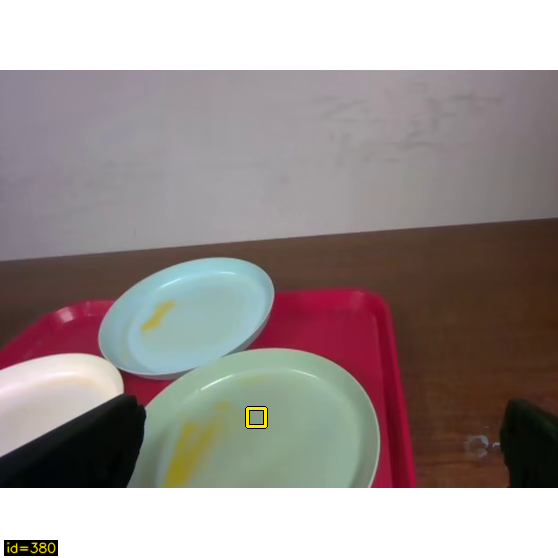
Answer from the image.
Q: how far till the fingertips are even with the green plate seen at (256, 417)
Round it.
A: 0.16 m
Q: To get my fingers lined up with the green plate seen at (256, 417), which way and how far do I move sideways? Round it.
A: Left by 0.05 m
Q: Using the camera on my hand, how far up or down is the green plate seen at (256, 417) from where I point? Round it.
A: Down by 0.16 m
